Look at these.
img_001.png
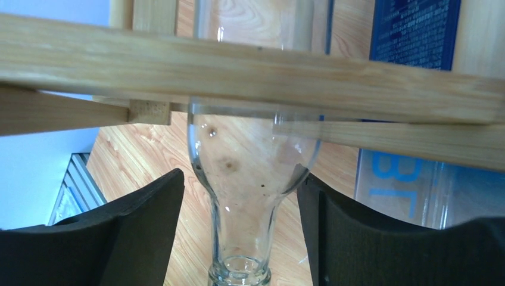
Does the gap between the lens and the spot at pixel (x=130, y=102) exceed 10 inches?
No
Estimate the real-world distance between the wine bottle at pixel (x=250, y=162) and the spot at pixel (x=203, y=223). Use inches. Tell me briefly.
Roughly 9.8 inches.
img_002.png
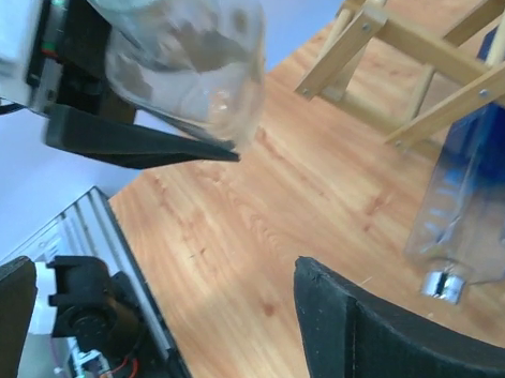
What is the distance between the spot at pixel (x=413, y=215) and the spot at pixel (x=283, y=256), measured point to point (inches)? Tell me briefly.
Estimated: 5.8 inches.
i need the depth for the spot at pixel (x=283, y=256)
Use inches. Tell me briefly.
It's roughly 21.9 inches from the lens.
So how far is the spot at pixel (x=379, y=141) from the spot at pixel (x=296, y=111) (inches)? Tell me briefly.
Close to 5.5 inches.
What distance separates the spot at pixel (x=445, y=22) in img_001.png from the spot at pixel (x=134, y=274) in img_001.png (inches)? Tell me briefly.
It comes to 6.0 inches.
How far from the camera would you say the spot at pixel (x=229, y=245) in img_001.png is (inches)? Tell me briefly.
It's about 4.3 inches away.
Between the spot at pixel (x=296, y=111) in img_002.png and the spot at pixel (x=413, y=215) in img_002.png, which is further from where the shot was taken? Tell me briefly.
The spot at pixel (x=296, y=111) in img_002.png is further.
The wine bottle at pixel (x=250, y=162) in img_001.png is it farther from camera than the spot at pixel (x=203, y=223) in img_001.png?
No
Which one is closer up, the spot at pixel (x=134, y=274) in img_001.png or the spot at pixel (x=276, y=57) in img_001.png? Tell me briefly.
The spot at pixel (x=276, y=57) in img_001.png.
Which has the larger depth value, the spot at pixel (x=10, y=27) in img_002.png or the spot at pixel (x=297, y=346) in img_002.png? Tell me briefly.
The spot at pixel (x=297, y=346) in img_002.png.
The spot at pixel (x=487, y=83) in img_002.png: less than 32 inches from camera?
Yes
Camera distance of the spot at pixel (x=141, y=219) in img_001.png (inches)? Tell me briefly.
I'd say 3.5 inches.
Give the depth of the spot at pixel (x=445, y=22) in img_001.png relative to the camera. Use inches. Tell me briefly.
4.1 inches or so.
